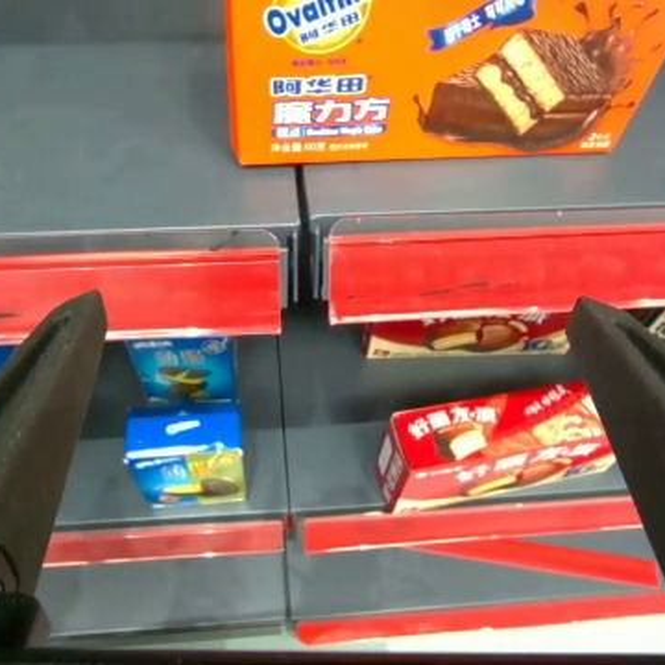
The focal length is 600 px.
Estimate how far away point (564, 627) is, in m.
0.969
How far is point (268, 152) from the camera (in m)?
0.278
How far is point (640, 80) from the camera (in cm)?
25.0
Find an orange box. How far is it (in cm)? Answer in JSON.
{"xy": [372, 80], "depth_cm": 24.9}
